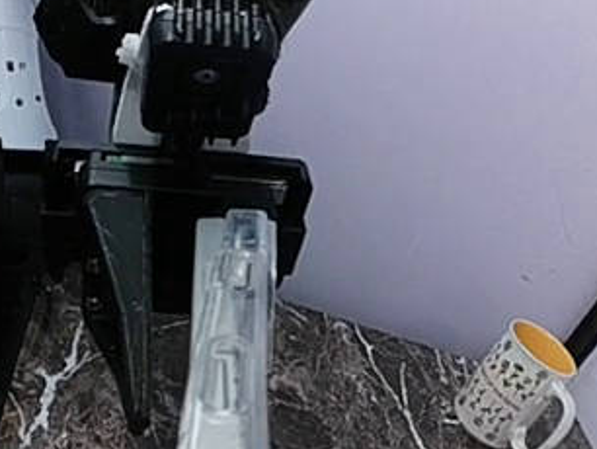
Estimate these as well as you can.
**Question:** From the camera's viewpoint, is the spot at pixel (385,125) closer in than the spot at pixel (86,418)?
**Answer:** no

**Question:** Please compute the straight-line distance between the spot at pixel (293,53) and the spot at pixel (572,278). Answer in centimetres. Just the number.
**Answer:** 50.0

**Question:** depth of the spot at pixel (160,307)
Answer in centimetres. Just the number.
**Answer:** 26.3

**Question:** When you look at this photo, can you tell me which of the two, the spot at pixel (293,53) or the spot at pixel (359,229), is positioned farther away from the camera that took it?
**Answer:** spot at pixel (359,229)

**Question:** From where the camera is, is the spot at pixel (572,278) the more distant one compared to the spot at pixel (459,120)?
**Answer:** yes

